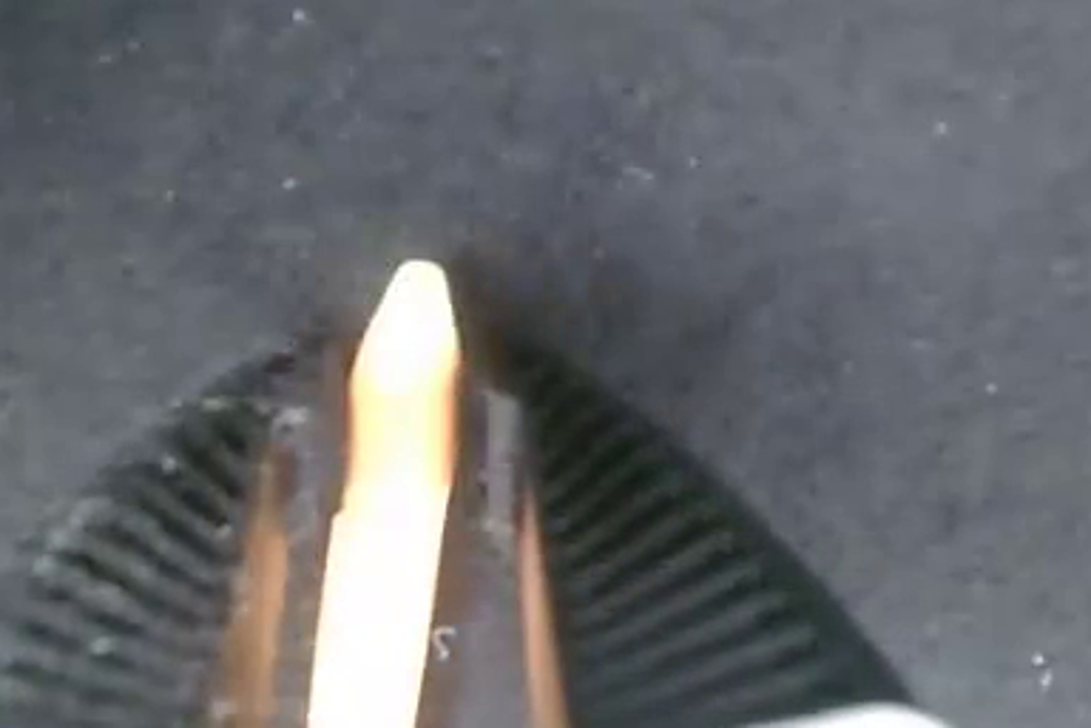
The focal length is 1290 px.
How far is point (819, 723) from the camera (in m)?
0.081
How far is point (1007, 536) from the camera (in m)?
0.128
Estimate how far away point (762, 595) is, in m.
0.093
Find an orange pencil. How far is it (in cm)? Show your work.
Position in the image: (390, 501)
Opposite edges: (326, 573), (436, 588)
Size in pixels = √((436 - 326)² + (588 - 573)²) = 111 px
True size ≈ 1.1 cm
Distance = focal length × true size / size in pixels = 1290 × 1.1 / 111 = 12.8 cm
